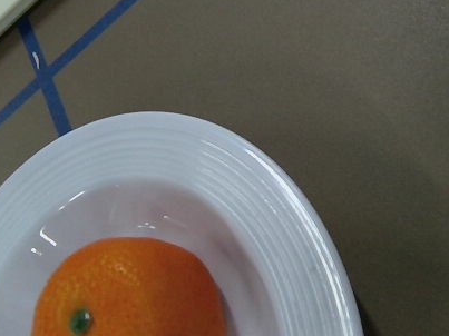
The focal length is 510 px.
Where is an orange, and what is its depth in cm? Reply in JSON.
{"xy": [129, 325], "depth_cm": 16.9}
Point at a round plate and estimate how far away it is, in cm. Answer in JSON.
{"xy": [172, 177], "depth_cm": 20.3}
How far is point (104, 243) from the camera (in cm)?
19.3
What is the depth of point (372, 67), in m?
0.228
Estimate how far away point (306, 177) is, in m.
0.227
